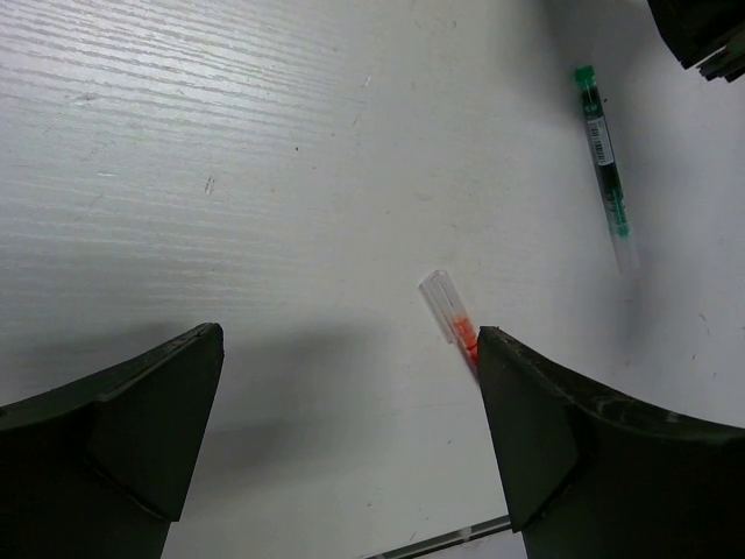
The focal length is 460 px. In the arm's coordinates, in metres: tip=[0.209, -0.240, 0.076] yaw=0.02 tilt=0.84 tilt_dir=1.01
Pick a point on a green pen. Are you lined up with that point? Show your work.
Green pen: pixel (603, 156)
Going straight down, the gripper lands at: (278, 295)
Offset right in the image ≈ 0.204 m
Offset up in the image ≈ 0.065 m
Image right, in the arm's axes = (cos(yaw), sin(yaw)) = (cos(0.02), sin(0.02)) = (1.000, 0.020)
Image up, in the arm's axes = (-sin(yaw), cos(yaw)) = (-0.020, 1.000)
Move = offset right × image right + offset up × image up = 0.204 × (1.000, 0.020) + 0.065 × (-0.020, 1.000) = (0.203, 0.069) m
New position = tip + move = (0.209, -0.240) + (0.203, 0.069) = (0.412, -0.171) m
Length of the move = √(0.203² + 0.069²) = 0.214 m
Lined up (within 0.02 m)? 0.214 ≥ 0.02, so no
